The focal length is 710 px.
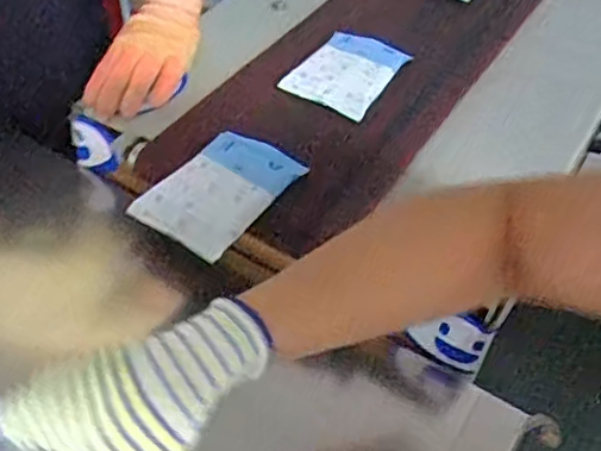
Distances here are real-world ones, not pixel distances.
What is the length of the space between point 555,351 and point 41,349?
75.6cm

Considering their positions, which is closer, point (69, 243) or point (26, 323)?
point (69, 243)

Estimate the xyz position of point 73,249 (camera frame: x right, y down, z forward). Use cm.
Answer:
(-30.1, 3.2, 91.1)

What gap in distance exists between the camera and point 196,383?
1.141ft

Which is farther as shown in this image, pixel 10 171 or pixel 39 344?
pixel 39 344

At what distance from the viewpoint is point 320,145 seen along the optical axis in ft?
2.382

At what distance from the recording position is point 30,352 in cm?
102.2

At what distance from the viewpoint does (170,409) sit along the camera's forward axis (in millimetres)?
338

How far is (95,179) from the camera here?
72.5 cm

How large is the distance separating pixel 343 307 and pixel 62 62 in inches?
20.01

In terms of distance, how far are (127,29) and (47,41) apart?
102 mm

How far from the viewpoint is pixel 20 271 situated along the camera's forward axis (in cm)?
93.7

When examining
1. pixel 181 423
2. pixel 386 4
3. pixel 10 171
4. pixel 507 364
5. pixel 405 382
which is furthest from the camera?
pixel 386 4

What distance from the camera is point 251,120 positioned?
2.380 ft

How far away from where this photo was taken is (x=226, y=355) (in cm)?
35.3

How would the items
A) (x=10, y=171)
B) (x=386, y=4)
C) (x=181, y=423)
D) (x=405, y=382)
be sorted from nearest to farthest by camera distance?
(x=181, y=423), (x=405, y=382), (x=10, y=171), (x=386, y=4)

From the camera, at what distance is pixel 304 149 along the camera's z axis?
738mm

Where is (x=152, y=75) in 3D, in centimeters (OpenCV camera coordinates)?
(-14.1, -14.2, 66.7)

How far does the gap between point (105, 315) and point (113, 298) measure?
3.6 cm

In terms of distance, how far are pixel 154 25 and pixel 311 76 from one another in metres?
0.165

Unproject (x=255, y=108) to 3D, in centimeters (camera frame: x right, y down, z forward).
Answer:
(-4.7, -11.7, 71.4)

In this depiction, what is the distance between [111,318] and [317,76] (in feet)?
1.610

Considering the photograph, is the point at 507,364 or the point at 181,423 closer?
the point at 181,423
